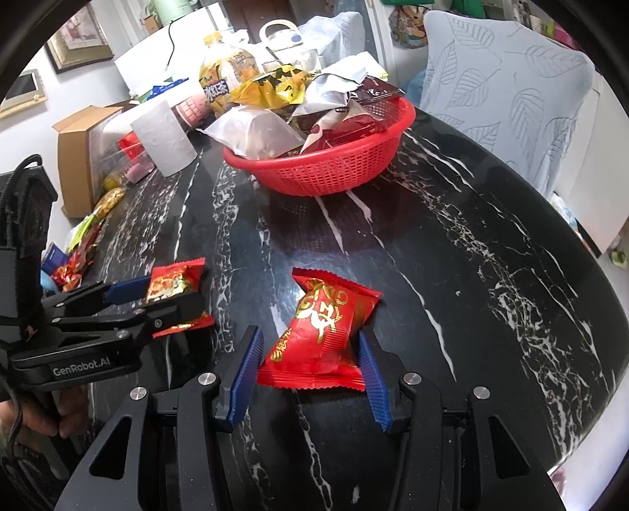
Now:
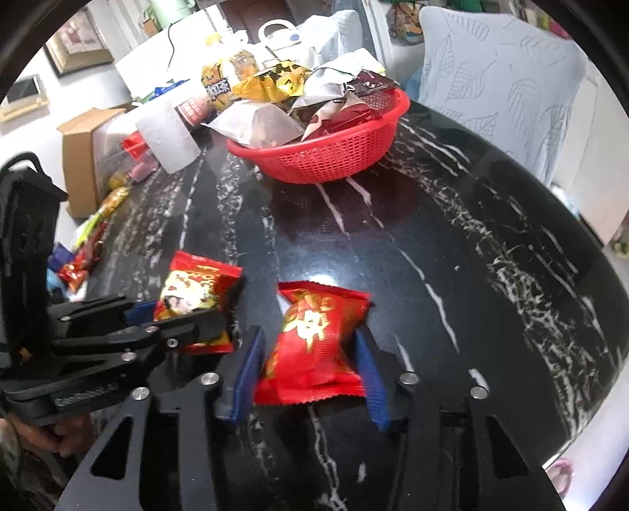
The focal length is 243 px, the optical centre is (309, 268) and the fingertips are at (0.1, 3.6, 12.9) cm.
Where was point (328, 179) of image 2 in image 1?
[327, 192]
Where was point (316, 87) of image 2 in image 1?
[317, 95]
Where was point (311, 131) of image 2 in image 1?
[312, 142]
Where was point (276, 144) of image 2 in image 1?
[273, 154]
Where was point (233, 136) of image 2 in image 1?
[229, 145]
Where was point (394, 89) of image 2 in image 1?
[398, 97]
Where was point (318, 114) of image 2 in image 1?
[319, 123]
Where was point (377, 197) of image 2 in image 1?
[378, 213]
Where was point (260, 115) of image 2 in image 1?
[258, 123]
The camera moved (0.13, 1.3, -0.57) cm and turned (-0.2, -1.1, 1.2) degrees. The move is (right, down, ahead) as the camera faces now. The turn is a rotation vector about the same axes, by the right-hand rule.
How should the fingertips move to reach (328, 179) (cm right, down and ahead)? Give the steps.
Same point in image 1: (327, 192)
Lens distortion: too large to triangulate
Estimated depth ≈ 19.1 cm
Right of the camera ≈ 1.5 cm
Down from the camera ≈ -7.4 cm
From the fingertips = (right, down, depth) − fingertips = (1.5, -7.4, 19.1) − (0.1, 3.6, 12.9) = (1.4, -11.0, 6.2) cm
Between the fingers? no
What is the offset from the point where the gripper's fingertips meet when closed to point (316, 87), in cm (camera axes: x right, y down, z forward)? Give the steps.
Same point in image 1: (317, 95)
Lens distortion: too large to triangulate
Estimated depth ≈ 15.4 cm
Right of the camera ≈ 0.5 cm
Down from the camera ≈ -14.4 cm
From the fingertips = (right, down, depth) − fingertips = (0.5, -14.4, 15.4) − (0.1, 3.6, 12.9) = (0.4, -18.0, 2.5) cm
Between the fingers? no
